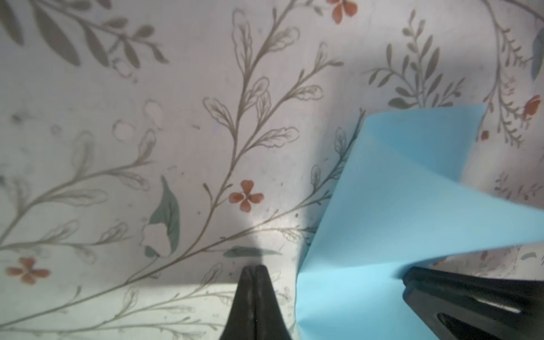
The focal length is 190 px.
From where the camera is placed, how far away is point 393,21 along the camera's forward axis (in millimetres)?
72

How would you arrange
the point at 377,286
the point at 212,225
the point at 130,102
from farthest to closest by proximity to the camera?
the point at 377,286 → the point at 212,225 → the point at 130,102

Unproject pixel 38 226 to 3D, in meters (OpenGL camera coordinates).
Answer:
(-0.078, -0.020, -0.068)

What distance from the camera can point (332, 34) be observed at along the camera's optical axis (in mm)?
69

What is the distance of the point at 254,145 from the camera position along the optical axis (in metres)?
0.076

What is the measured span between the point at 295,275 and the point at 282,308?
0.077 feet

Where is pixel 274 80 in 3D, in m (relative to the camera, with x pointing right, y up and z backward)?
(0.007, 0.030, -0.069)

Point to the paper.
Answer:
[397, 206]

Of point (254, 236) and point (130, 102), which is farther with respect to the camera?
point (254, 236)

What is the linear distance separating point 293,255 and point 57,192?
3.96 inches

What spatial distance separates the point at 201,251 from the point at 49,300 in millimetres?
63

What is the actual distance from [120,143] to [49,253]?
50mm

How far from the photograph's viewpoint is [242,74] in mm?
67

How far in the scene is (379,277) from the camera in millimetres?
122

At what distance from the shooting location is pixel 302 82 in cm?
7.2

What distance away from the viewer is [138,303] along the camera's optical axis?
0.288 feet

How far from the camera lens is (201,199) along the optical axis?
7.8 centimetres

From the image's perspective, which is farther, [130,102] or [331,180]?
[331,180]
